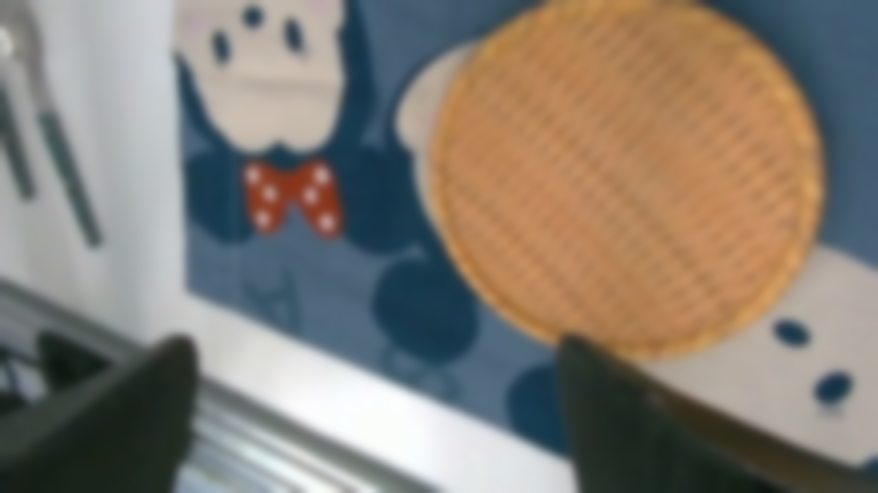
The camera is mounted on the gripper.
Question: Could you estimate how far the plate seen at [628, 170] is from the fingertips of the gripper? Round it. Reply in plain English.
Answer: About 0.21 meters.

